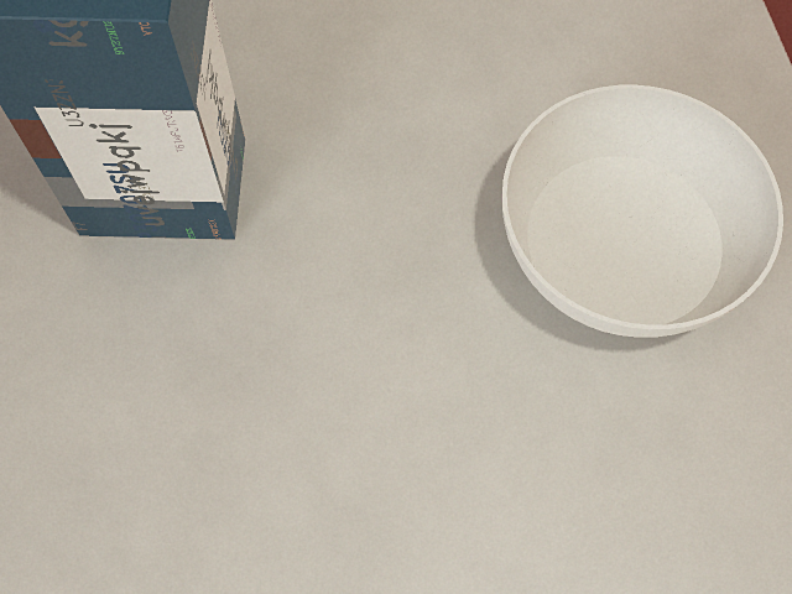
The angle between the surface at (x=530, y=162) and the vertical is 21 deg.
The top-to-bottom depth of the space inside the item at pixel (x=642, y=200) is 45 millimeters.
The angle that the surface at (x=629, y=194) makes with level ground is 0 deg.
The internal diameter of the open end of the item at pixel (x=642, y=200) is 144 millimeters.
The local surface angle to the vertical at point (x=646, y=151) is 31 deg.
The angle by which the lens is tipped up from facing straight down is 24 deg.
